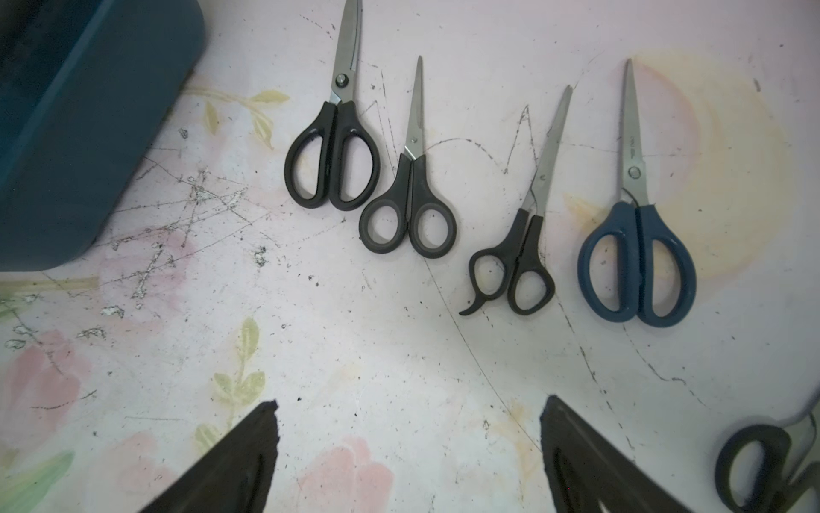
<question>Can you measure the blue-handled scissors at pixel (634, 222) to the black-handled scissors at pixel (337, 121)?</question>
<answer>206 millimeters</answer>
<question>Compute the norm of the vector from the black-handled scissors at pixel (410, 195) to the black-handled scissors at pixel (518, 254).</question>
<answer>79 millimeters</answer>
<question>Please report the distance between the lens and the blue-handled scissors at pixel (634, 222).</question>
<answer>179 millimeters</answer>
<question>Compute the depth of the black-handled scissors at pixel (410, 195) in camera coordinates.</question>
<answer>197 millimeters</answer>
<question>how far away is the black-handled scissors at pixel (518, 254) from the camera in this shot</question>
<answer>185 millimeters</answer>
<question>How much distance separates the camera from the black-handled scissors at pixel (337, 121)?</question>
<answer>205 millimeters</answer>
